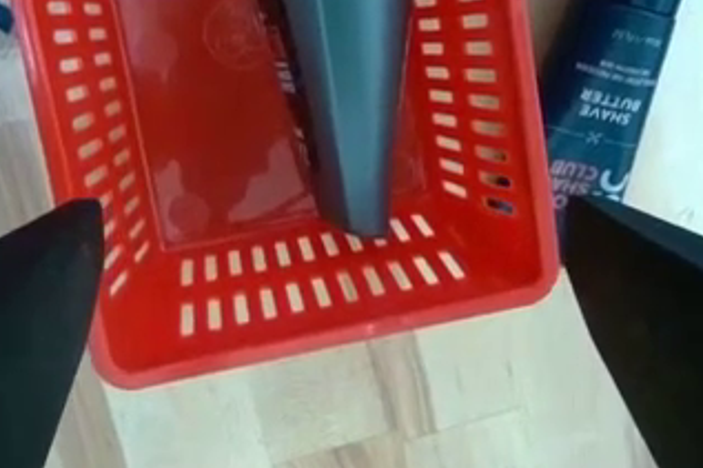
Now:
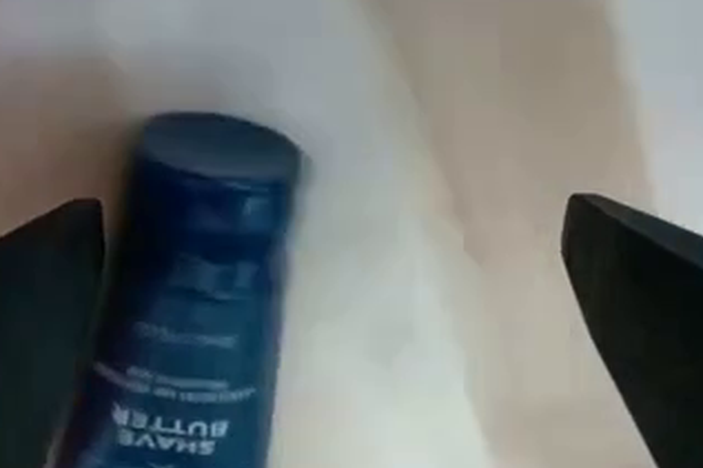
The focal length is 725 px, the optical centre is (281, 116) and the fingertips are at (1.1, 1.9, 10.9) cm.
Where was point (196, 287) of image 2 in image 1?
[646, 6]
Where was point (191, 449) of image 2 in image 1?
[618, 119]
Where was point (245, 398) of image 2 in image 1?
[651, 86]
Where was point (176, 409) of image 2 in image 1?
[619, 89]
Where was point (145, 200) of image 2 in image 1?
out of view
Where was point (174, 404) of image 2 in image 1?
[619, 86]
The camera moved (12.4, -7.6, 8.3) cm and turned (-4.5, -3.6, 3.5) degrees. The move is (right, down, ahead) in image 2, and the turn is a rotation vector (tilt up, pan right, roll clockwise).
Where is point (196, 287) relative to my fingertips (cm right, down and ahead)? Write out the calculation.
Same point in image 1: (646, 6)
Lens distortion: small
Corrected for the turn = (646, 6) rotated by (4.5, 3.6, -3.5) degrees = (702, -83)
Shift in x = 702 − 196 = 506 px
Pixels from centre = 702 − 281 = 421 px
Depth = (focal length × move right − pixels from centre × move ahead) / shift = (725 × 12.4 − 421 × 8.3) / 506 = (8990 − 3494.3) / 506 = 5495.7 / 506 = 10.9 cm
Right of the camera = (x − centre x) × depth / focal length = (196 − 281) × 10.9 / 725 = -1.3 cm
Down from the camera = (y − centre y) × depth / focal length = (287 − 116) × 10.9 / 725 = 2.6 cm
Offset = (right, down, depth) − fingertips = (-1.3, 2.6, 10.9) − (1.1, 1.9, 10.9) = (-2.4, 0.7, 0.0) cm
Between the fingers? maybe
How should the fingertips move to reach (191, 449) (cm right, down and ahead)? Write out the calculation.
Same point in image 1: (618, 119)
Lens distortion: small
Corrected for the turn = (618, 119) rotated by (4.5, 3.6, -3.5) degrees = (674, 38)
Shift in x = 674 − 191 = 483 px
Pixels from centre = 674 − 281 = 393 px
Depth = (focal length × move right − pixels from centre × move ahead) / shift = (725 × 12.4 − 393 × 8.3) / 483 = (8990 − 3261.9) / 483 = 5728.1 / 483 = 11.9 cm
Right of the camera = (x − centre x) × depth / focal length = (191 − 281) × 11.9 / 725 = -1.5 cm
Down from the camera = (y − centre y) × depth / focal length = (449 − 116) × 11.9 / 725 = 5.5 cm
Offset = (right, down, depth) − fingertips = (-1.5, 5.5, 11.9) − (1.1, 1.9, 10.9) = (-2.6, 3.6, 1.0) cm
Between the fingers? no
